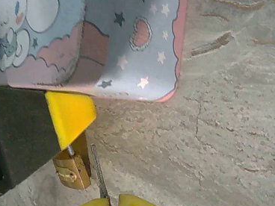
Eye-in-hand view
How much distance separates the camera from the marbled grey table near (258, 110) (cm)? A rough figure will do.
14 cm
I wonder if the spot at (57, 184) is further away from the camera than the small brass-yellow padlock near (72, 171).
yes
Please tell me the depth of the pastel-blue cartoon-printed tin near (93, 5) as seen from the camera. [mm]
111 mm
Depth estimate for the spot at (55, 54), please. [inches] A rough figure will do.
5 in
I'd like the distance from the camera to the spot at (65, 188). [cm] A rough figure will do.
23 cm
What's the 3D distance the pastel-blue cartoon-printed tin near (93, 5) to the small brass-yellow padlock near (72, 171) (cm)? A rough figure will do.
13 cm
